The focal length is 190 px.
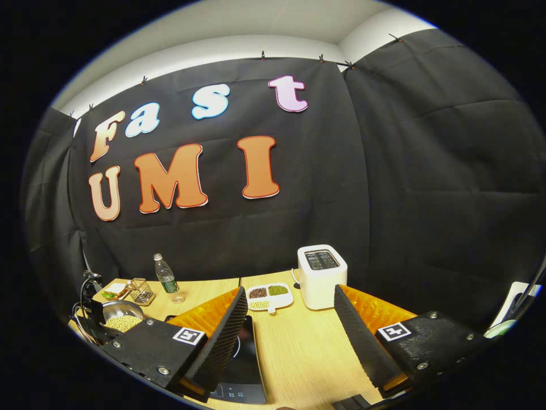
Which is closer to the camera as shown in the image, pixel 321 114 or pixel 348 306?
pixel 348 306

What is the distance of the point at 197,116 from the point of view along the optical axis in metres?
0.739

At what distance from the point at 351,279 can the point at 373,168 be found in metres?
0.731

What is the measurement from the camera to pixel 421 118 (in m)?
0.503

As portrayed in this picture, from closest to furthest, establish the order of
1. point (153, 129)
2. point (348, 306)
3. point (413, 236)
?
point (348, 306) → point (413, 236) → point (153, 129)

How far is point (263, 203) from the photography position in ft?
2.712

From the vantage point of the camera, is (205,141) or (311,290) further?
(205,141)

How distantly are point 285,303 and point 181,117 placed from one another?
100.4 cm

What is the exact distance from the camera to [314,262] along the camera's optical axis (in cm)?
48.1

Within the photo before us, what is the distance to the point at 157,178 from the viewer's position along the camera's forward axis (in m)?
0.727

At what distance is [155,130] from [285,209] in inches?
31.98

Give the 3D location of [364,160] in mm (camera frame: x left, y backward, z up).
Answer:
(-500, -881, 283)

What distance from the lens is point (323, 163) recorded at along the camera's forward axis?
85.4 cm

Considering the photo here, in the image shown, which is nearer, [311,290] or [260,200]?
[311,290]

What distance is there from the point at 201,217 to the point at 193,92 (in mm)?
745

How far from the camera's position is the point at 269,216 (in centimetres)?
83.5

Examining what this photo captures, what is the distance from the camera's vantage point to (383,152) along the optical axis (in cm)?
76.1

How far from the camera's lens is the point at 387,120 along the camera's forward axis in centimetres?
68.8

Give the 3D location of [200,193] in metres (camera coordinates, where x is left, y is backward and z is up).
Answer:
(0.327, -0.773, 0.060)

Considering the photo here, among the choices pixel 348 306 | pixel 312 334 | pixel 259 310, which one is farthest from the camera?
pixel 259 310

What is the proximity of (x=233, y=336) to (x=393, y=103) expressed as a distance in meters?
1.065

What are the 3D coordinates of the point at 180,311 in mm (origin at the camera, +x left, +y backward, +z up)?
(341, -480, -425)

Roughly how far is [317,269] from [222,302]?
374 millimetres
